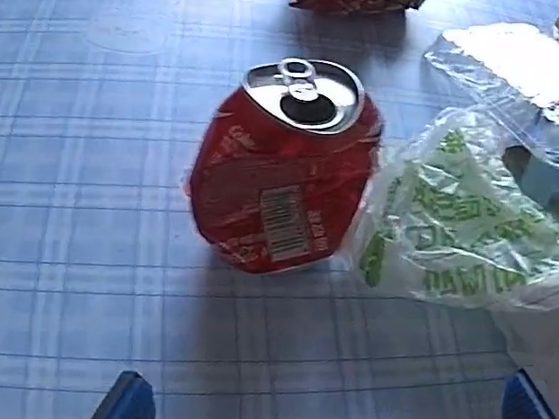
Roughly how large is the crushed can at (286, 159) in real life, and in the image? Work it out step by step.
True size: about 10.9 cm
Endpoints: (238, 268), (330, 61)
Size in the image = sqrt((330 - 238)^2 + (268 - 61)^2) = 227 px
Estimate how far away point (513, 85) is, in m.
0.342
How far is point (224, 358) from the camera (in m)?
0.253
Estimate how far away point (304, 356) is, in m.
0.265
